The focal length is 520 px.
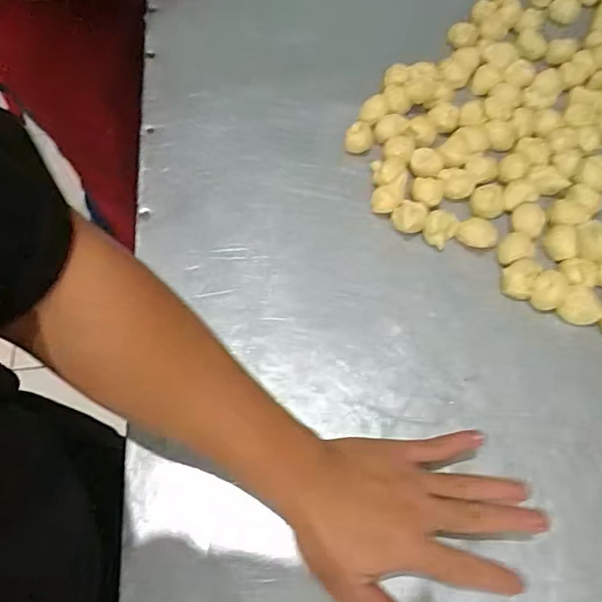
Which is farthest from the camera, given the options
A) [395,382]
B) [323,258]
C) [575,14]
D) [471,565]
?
[575,14]

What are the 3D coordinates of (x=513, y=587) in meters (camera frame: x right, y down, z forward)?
(0.138, 0.185, 0.336)

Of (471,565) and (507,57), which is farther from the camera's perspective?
(507,57)

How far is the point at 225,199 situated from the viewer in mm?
513

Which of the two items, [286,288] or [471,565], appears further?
[286,288]

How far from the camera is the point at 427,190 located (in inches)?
19.13

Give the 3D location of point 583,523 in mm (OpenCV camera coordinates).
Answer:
(206, 163, 380)

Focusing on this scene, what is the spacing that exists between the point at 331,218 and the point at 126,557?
32.9 cm

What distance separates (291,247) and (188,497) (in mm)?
231

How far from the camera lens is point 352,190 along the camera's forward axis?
0.510 m

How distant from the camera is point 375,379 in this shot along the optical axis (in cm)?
42.7

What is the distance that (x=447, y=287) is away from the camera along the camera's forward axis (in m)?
0.469

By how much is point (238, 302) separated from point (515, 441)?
25.5 cm

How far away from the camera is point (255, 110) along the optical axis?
0.557 meters

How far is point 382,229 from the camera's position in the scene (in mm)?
493

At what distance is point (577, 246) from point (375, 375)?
8.61 inches

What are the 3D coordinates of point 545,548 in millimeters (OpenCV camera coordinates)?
(176, 179, 374)

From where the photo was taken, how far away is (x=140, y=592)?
1.177ft

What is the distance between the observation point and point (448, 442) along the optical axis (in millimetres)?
370

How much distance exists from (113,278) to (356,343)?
0.734ft

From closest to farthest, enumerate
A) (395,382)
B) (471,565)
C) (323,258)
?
(471,565) < (395,382) < (323,258)

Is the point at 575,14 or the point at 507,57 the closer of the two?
the point at 507,57

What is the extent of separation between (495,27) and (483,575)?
56.7 centimetres
